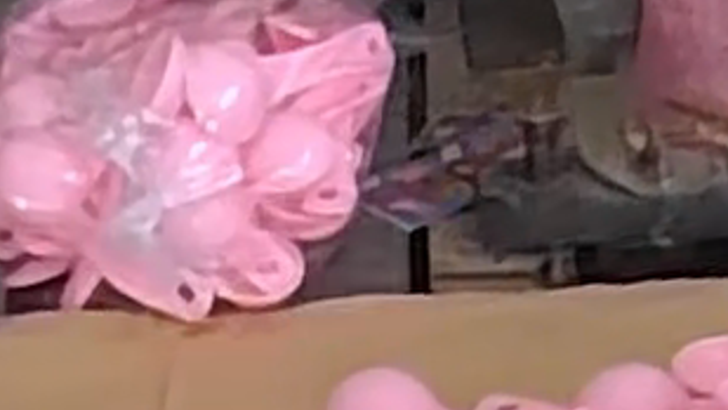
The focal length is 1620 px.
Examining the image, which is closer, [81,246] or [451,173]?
[81,246]

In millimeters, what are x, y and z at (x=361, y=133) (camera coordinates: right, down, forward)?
(-1, -28, 643)

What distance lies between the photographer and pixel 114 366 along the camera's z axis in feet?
1.84

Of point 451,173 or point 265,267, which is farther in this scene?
point 451,173

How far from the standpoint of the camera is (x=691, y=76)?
66.8 centimetres

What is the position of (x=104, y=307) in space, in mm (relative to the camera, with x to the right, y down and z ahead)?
(-96, 38, 602)

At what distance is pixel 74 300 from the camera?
2.003 feet

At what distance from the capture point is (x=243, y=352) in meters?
0.56

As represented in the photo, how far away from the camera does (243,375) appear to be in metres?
0.55

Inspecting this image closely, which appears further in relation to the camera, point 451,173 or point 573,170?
point 451,173

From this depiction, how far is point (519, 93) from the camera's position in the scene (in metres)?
0.80

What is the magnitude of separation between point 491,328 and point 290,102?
0.12 m

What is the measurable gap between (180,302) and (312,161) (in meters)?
0.07

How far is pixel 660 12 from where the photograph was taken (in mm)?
655

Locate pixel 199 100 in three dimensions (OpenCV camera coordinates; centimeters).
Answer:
(-5.8, -3.7, 58.1)

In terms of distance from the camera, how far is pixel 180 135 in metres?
0.58

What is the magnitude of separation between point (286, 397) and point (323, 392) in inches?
0.50

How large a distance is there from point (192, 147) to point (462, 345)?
0.391 ft

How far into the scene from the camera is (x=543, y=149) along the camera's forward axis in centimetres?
62.5

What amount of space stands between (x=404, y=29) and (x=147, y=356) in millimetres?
395

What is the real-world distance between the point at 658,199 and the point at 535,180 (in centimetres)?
4.8
